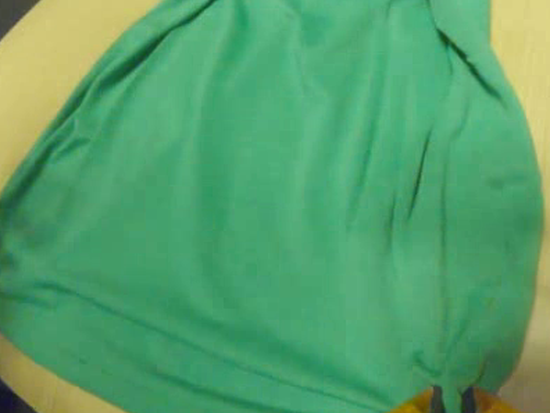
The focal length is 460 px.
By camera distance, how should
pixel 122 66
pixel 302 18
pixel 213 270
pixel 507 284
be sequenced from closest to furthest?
pixel 507 284
pixel 213 270
pixel 302 18
pixel 122 66

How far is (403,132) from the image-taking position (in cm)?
20.1

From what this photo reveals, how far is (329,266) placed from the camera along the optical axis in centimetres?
18.4

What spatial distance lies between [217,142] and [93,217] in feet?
0.30

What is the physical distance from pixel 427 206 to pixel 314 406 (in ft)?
0.34

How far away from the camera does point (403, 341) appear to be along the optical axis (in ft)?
0.51

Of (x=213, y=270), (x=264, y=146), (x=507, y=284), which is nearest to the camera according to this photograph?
(x=507, y=284)

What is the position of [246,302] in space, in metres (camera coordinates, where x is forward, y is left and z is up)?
(0.190, 0.014, -0.046)

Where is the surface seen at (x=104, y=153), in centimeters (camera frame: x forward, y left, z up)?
(27.5, 11.5, 3.7)

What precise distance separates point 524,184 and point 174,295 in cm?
16.8

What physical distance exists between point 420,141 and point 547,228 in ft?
0.25

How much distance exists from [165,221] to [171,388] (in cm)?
9.1

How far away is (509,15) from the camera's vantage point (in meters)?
0.22

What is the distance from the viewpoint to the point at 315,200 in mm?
201

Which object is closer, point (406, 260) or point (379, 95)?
point (406, 260)

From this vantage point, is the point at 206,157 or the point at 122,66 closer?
the point at 206,157

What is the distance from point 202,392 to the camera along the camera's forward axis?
0.18 m

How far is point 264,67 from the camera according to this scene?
0.847 feet

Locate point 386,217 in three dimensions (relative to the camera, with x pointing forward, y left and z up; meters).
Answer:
(0.183, -0.047, -0.005)

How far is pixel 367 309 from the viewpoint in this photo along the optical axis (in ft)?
0.55

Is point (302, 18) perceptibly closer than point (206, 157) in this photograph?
No

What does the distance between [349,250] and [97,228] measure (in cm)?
15.0

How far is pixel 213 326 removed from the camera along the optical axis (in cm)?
19.0
